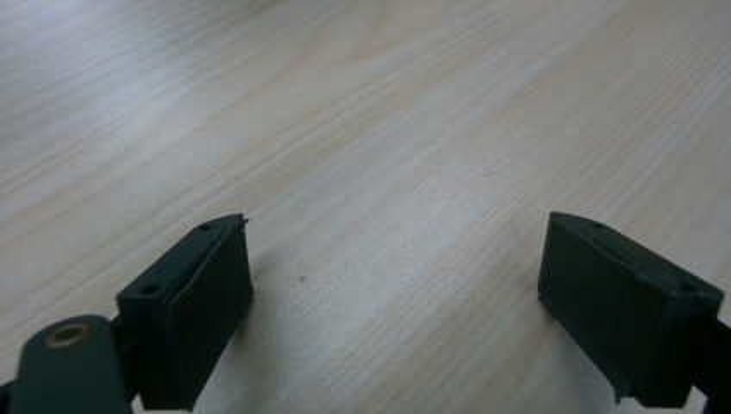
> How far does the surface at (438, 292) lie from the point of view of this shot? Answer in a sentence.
From where the picture was taken, the surface at (438, 292) is about 11 centimeters away.
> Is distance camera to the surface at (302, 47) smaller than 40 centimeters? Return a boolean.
true
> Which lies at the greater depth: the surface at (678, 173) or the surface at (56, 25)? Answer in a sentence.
Of the two, the surface at (678, 173) and the surface at (56, 25), the farther is the surface at (56, 25).
